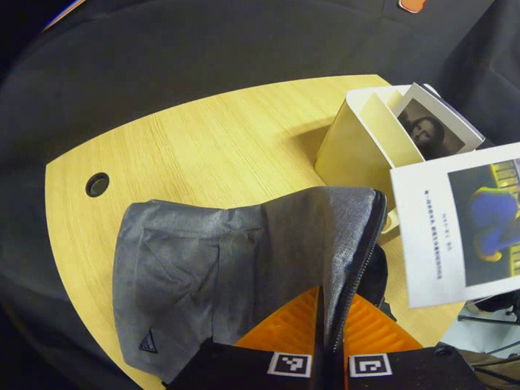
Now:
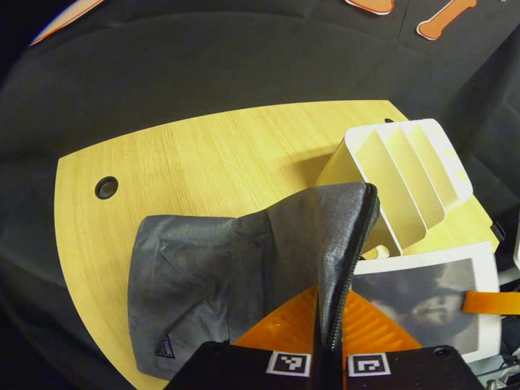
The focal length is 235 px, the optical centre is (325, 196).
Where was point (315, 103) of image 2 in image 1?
[304, 80]
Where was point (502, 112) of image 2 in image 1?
[491, 80]
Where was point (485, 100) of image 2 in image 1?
[473, 69]
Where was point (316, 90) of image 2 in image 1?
[304, 67]
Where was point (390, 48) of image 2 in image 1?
[374, 21]
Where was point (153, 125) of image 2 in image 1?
[141, 115]
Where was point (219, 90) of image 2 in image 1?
[206, 72]
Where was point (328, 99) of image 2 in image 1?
[317, 76]
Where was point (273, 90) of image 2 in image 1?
[261, 69]
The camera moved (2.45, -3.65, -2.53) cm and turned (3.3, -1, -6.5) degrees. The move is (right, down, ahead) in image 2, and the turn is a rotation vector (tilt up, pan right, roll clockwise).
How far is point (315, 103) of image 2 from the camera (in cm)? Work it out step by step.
Same point in image 1: (304, 80)
Lens distortion: too large to triangulate
Depth by eye ≈ 70.1 cm
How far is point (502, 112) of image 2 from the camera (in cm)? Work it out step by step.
Same point in image 1: (491, 80)
Lens distortion: too large to triangulate
Depth by eye ≈ 85.7 cm
